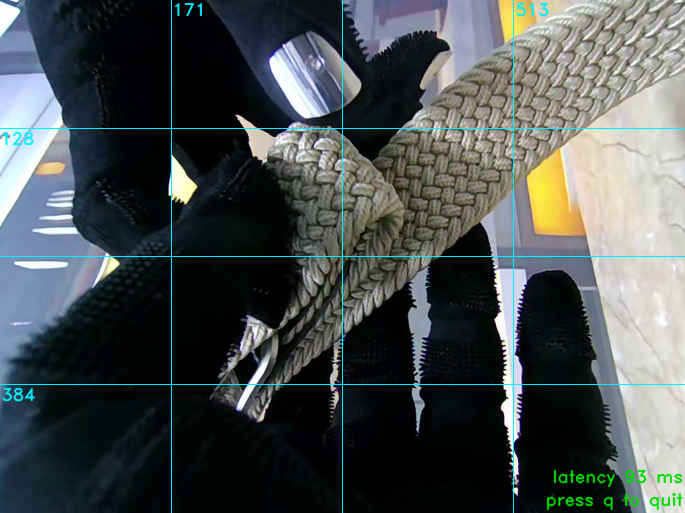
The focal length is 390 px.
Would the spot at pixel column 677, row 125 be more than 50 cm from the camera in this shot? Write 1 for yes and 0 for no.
0

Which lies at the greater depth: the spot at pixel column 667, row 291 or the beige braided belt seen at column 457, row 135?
The spot at pixel column 667, row 291.

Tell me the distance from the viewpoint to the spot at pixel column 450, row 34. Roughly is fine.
68 cm.

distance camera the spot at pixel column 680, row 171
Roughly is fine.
28 cm.

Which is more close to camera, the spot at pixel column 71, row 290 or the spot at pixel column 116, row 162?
The spot at pixel column 116, row 162.

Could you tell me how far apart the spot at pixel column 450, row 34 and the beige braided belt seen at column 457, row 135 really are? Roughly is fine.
69 cm.

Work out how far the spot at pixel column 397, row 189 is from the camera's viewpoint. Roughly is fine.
11 cm.

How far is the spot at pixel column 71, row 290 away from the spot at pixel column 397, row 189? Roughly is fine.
58 cm.

